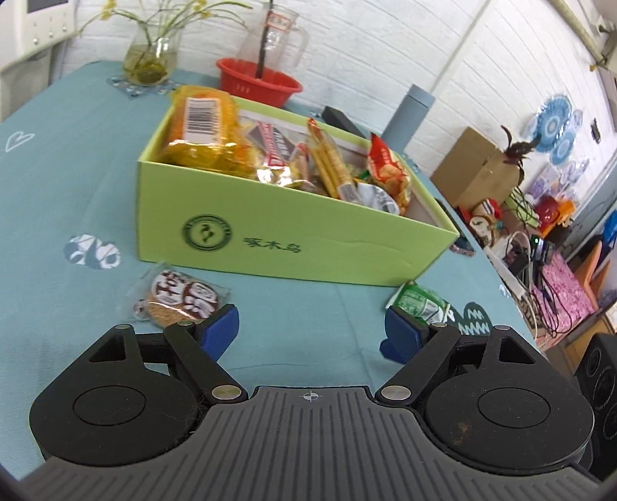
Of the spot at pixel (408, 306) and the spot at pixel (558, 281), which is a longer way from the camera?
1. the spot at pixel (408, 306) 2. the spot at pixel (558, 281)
2. the spot at pixel (558, 281)

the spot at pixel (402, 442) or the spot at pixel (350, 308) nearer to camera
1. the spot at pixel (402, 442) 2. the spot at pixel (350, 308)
1. the spot at pixel (402, 442)

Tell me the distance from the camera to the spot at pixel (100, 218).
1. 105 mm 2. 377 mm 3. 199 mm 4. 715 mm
3. 199 mm

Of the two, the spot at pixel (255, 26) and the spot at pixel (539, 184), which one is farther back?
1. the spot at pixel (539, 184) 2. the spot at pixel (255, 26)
1. the spot at pixel (539, 184)

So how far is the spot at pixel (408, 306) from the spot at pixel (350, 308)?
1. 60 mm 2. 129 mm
1. 60 mm

